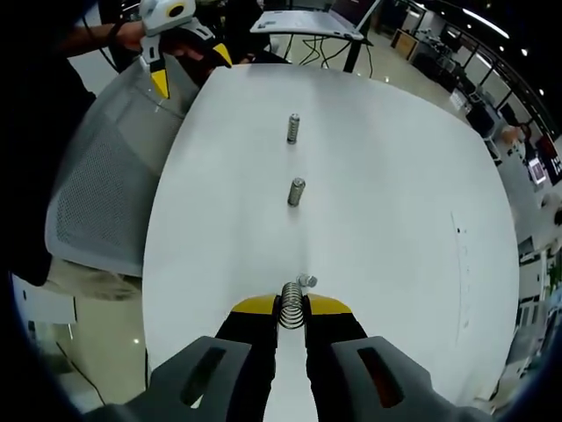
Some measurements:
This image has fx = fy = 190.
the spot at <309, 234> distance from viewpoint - 0.247 m.
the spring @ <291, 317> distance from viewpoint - 0.103 m.
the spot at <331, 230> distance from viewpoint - 0.251 m.
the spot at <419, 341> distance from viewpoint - 0.197 m.
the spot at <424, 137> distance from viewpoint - 0.356 m.
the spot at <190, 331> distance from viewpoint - 0.188 m.
